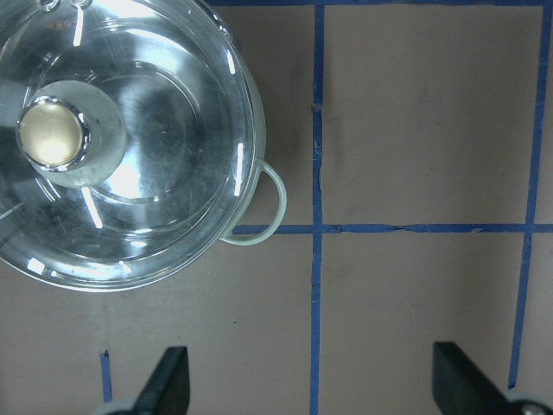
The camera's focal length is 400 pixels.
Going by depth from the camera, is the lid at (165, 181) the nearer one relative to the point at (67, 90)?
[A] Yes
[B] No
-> B
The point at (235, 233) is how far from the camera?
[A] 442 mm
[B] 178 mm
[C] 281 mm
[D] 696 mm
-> A
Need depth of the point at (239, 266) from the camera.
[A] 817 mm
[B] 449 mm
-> B
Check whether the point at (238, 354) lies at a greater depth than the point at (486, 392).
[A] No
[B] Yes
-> B
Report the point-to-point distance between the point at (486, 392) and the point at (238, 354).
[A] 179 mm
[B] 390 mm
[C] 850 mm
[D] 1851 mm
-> B
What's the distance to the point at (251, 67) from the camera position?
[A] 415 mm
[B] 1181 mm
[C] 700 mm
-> A
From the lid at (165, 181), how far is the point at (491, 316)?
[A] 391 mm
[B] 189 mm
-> A
